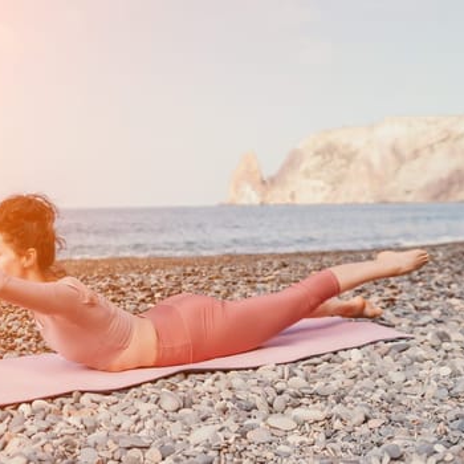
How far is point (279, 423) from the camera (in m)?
4.027
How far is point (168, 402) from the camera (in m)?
4.348
